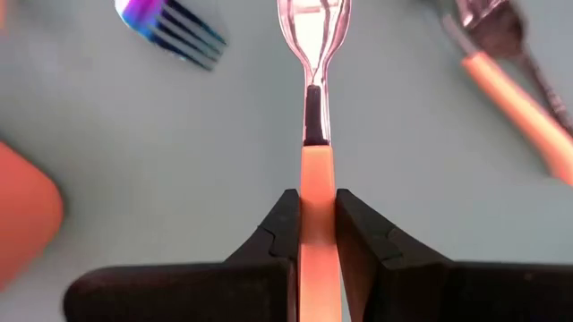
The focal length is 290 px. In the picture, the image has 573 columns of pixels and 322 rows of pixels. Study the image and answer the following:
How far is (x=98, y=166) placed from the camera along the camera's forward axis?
0.180 meters

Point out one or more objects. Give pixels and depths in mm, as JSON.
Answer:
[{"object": "gold-handled fork", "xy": [315, 134], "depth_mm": 103}, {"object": "iridescent fork", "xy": [170, 26], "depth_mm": 147}]

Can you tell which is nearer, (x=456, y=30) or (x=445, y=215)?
(x=456, y=30)

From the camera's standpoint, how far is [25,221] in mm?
149

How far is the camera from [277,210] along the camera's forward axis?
0.087m

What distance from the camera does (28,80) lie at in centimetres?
16.4

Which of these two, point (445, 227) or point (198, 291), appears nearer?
point (198, 291)

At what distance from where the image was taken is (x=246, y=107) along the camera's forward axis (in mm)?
171

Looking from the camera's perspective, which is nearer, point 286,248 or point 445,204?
point 286,248

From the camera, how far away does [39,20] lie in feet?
0.508

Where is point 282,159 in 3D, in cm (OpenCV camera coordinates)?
(-0.1, -0.1, 18.1)

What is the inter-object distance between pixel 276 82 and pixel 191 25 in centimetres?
5.4

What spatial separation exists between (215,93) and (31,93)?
106 mm

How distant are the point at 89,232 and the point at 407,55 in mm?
229

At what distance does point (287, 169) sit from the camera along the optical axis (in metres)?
0.183

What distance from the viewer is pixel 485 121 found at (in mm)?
177

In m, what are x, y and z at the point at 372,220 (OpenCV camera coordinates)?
(0.024, 0.016, 0.079)

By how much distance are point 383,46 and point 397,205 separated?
0.328 feet
